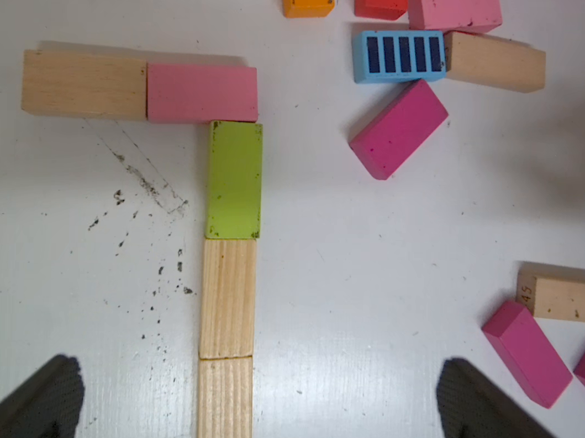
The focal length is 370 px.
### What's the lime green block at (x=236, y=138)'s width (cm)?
Somewhere near 2.9 cm.

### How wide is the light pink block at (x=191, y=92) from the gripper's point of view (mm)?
The light pink block at (x=191, y=92): about 29 mm.

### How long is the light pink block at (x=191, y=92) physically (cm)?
That's around 5.9 cm.

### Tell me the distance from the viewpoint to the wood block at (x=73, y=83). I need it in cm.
Close to 18.7 cm.

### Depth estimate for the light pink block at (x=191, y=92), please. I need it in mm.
Close to 199 mm.

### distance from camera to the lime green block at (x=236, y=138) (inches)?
Around 8.0 in.

